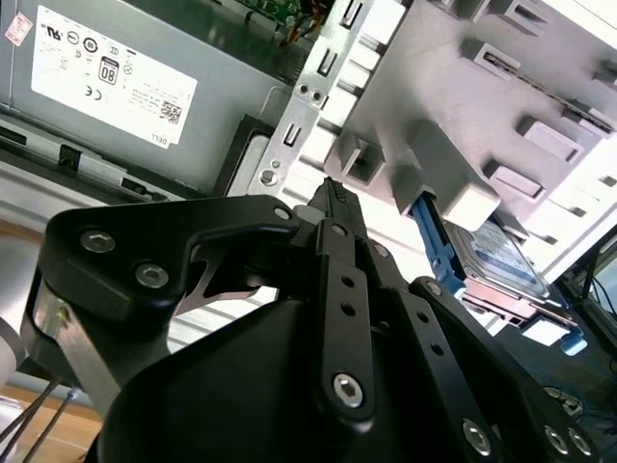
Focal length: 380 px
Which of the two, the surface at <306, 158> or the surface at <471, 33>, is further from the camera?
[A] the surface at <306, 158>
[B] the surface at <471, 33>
A
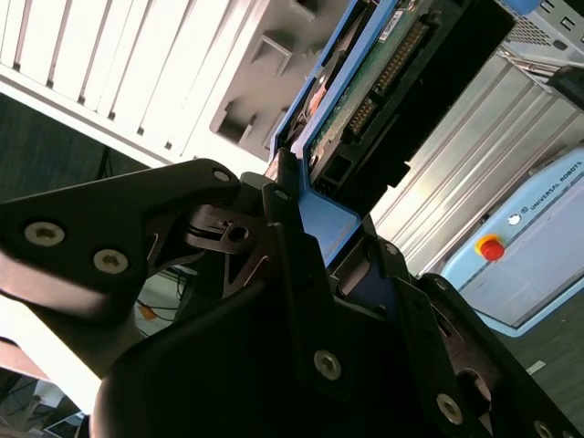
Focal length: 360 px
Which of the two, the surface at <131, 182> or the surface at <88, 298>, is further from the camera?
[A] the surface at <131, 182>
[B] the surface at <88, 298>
A
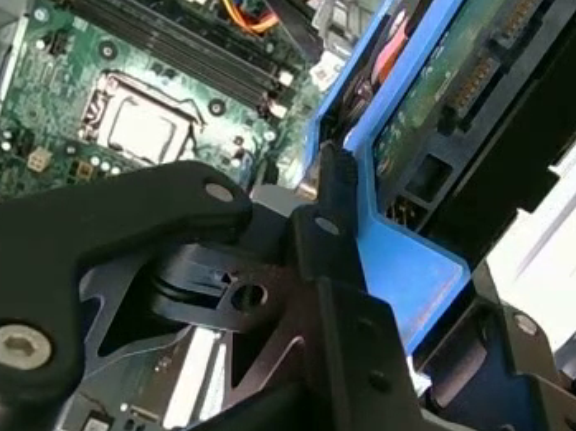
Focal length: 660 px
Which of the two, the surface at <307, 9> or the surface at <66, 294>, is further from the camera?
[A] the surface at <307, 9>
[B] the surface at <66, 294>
A
